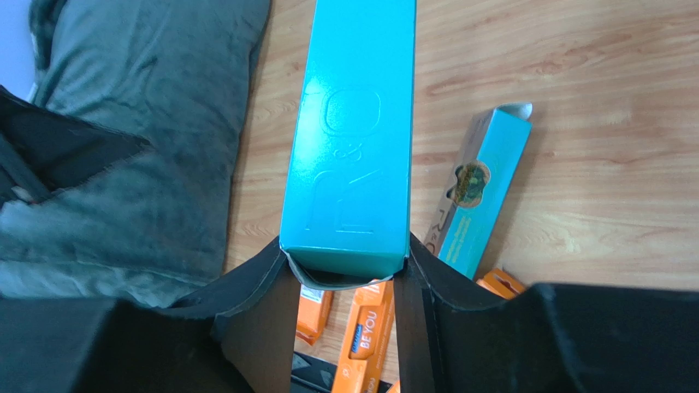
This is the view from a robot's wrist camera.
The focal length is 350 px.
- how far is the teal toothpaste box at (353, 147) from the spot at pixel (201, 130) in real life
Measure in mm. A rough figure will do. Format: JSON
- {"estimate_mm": 547}
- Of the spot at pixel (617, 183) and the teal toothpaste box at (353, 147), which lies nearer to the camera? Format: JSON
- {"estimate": "teal toothpaste box at (353, 147)"}
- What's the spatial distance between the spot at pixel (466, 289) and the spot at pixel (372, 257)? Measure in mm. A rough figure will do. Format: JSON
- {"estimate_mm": 31}
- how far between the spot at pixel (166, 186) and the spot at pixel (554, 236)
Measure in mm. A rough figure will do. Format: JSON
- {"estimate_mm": 531}
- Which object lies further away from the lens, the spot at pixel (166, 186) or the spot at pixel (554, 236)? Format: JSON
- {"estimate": "spot at pixel (166, 186)"}
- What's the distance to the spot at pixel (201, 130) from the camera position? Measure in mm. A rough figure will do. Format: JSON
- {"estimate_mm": 594}
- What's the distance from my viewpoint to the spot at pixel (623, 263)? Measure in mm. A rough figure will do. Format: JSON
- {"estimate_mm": 302}
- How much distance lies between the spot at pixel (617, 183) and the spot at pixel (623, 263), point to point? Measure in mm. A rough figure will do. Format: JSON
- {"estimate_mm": 72}
